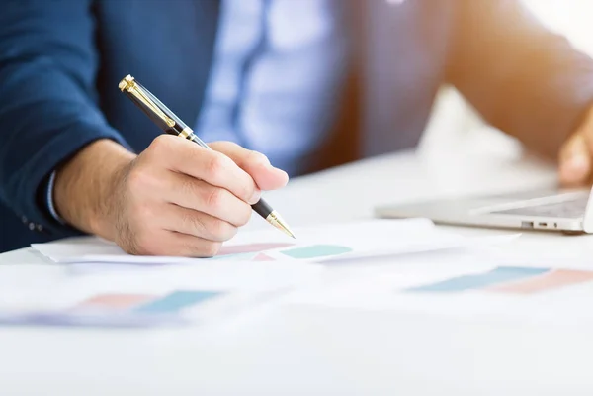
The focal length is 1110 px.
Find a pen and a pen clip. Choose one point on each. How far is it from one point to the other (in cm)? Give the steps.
Pen: at (187, 134), depth ≈ 64.2 cm
Pen clip: at (144, 99), depth ≈ 64.0 cm
Gap in the image plane ≈ 3.1 cm
Depth gap = 64.2 − 64.0 = 0.2 cm
Total distance = √(gap in the image plane² + depth gap²) = √(3.1² + 0.2²) = 3.1 cm
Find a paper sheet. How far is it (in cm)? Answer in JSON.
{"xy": [285, 247], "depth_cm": 63.5}
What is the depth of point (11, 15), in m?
0.937
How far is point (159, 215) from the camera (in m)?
0.617
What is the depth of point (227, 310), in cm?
49.8
